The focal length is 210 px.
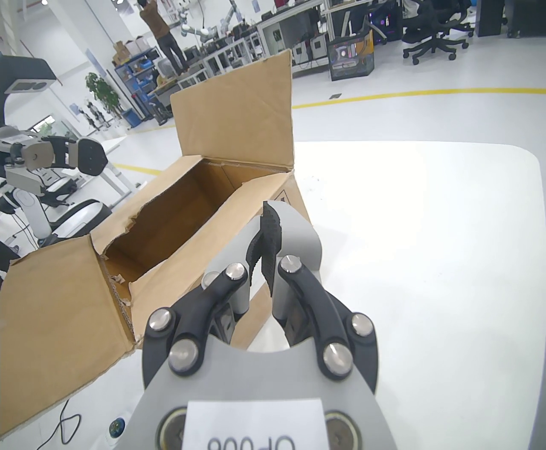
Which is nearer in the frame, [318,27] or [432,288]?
[432,288]

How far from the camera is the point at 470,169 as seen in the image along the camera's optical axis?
32.3cm

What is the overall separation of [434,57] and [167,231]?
322.2cm

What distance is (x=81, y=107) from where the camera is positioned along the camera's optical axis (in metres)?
4.958

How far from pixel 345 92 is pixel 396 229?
2.499 m

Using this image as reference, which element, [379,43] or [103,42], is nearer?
[379,43]

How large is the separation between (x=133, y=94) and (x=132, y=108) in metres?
0.344

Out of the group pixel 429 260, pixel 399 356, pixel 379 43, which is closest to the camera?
pixel 399 356

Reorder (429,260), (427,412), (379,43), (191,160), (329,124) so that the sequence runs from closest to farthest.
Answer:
1. (427,412)
2. (429,260)
3. (191,160)
4. (329,124)
5. (379,43)

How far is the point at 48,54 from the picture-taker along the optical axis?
4.293 meters

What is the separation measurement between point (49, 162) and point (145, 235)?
18.3 centimetres

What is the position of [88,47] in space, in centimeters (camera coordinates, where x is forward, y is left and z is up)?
(427.0, 396.1, 397.8)

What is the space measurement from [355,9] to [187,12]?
4.291 m

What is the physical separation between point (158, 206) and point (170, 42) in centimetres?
569.8

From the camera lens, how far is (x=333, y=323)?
6.3 centimetres

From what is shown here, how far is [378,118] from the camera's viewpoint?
5.379 feet

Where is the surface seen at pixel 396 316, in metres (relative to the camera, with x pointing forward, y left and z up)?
(0.239, -0.165, -0.118)

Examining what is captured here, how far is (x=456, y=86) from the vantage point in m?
1.528

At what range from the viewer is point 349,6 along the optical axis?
2128 millimetres

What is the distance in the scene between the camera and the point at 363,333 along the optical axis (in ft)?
0.210

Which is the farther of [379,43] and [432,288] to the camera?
[379,43]

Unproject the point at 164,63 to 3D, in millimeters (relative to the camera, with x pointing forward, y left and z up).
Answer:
(4562, 2250, 3651)

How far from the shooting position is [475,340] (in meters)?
0.193
